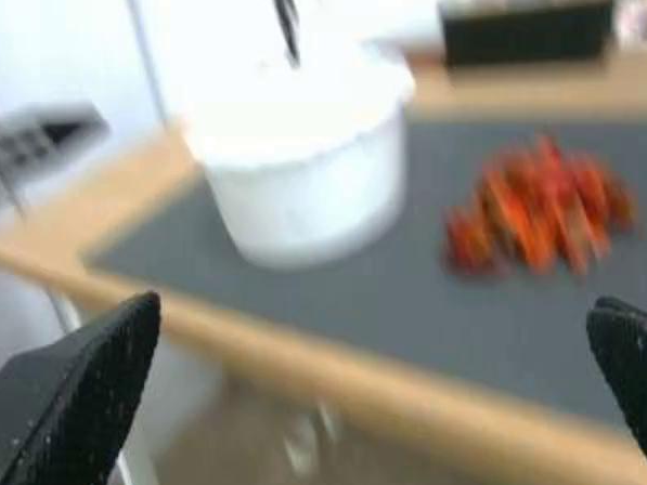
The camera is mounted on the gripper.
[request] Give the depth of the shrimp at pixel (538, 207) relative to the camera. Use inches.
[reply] 17.7 in
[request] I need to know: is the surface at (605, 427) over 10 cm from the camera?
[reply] yes
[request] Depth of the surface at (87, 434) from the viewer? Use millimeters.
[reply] 90 mm
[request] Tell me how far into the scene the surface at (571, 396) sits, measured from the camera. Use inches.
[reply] 11.9 in
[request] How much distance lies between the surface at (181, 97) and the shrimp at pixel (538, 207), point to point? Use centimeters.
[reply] 110.0 cm
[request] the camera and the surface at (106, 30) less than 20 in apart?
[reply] no
